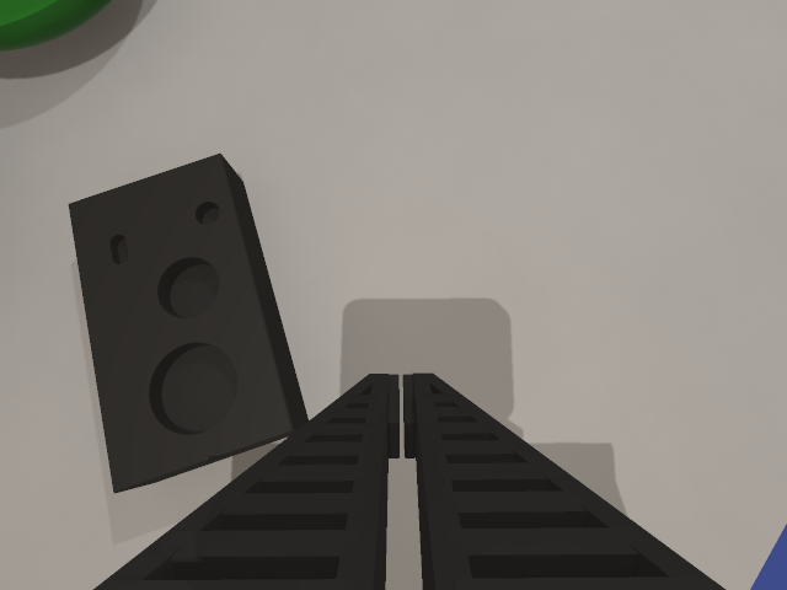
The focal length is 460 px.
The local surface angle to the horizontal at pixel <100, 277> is 0 degrees.
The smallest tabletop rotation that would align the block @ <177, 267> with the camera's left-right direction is 72 degrees.
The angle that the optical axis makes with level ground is 75 degrees.
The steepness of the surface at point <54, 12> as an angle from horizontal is 84 degrees.
